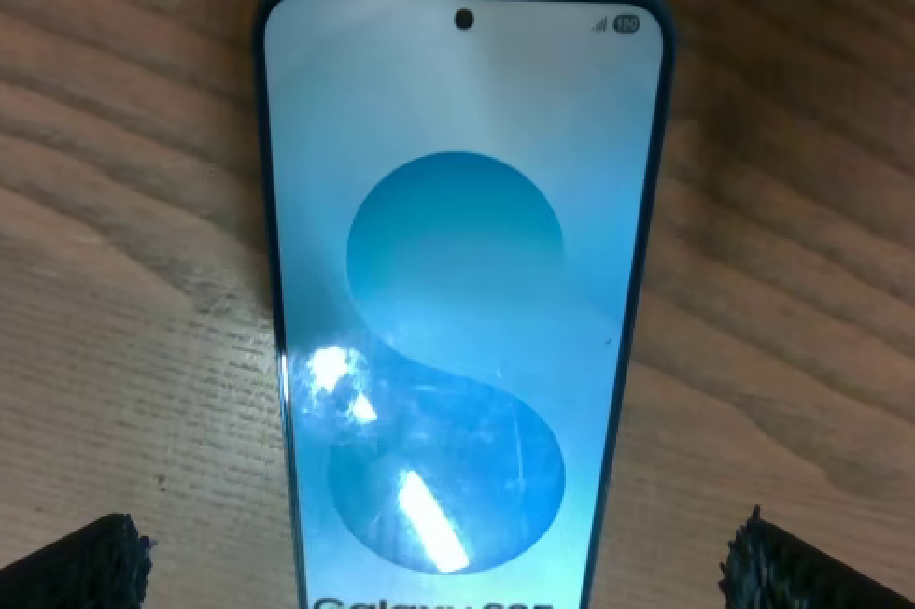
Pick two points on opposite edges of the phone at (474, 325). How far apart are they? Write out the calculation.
Physical size ≈ 7.4 cm
Opposite edges: (277, 325), (632, 325)
Size in the image = 632 - 277 = 355 px
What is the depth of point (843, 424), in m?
0.147
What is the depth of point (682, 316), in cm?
13.7
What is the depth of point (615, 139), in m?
0.112
